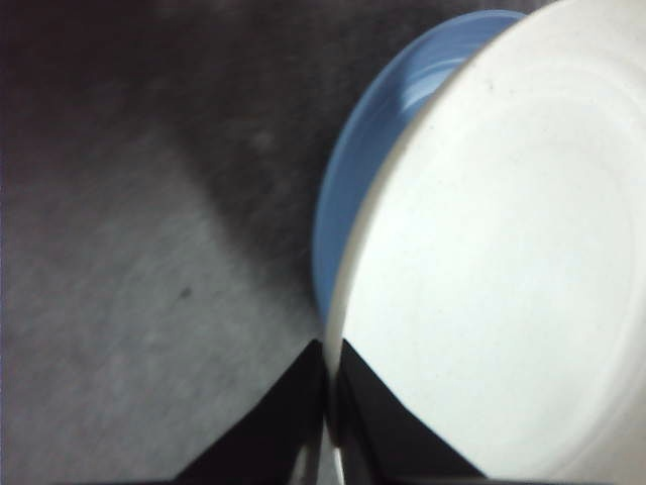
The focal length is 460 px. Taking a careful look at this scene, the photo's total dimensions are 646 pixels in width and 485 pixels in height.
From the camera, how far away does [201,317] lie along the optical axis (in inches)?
7.68

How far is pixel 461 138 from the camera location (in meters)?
0.122

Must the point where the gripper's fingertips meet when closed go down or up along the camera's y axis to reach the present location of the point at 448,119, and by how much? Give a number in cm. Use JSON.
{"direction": "up", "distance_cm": 6.0}

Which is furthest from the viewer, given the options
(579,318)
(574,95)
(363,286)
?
(579,318)

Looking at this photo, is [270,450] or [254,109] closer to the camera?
[270,450]

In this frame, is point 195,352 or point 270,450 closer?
point 270,450

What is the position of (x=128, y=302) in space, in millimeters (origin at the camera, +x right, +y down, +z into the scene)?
(-78, 23, 179)

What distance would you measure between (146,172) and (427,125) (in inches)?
4.41

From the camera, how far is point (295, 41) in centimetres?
18.9

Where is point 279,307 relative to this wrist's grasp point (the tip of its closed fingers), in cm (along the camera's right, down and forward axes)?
(-2.5, 0.1, 9.0)

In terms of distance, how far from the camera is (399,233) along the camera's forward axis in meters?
0.121

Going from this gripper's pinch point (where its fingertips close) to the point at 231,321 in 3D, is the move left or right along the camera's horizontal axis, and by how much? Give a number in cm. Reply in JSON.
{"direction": "left", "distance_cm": 4.5}

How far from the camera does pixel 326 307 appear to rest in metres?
0.205

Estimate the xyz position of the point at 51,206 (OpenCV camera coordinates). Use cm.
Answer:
(-9.6, -1.3, 15.9)

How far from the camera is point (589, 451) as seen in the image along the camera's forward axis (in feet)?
0.686

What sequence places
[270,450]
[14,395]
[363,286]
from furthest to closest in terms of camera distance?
[14,395], [363,286], [270,450]

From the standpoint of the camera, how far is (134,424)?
0.626ft

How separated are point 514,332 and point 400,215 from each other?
0.078 m

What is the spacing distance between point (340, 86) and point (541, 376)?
14.8 centimetres

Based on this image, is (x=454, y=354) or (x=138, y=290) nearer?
(x=454, y=354)

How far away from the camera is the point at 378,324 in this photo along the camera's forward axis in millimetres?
123

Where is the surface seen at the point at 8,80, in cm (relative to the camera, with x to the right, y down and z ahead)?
(-10.2, -5.2, 14.5)

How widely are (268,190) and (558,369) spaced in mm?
143

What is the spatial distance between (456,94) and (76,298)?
0.485 feet

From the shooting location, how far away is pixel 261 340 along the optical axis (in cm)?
21.2

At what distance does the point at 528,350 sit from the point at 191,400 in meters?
0.141

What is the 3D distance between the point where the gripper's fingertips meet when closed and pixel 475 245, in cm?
5.6
